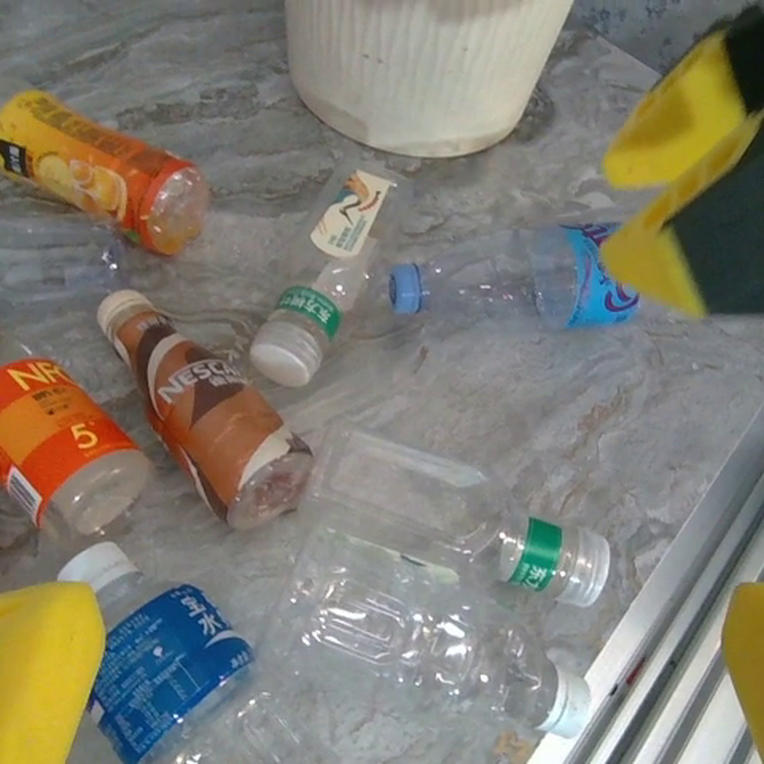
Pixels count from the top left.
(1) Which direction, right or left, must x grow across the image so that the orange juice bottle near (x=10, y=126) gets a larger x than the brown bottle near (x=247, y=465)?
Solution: left
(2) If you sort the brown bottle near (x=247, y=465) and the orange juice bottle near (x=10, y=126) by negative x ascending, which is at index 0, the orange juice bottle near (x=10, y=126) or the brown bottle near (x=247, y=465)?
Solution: the brown bottle
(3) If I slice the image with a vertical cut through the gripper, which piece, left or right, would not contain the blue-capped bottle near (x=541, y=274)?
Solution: left
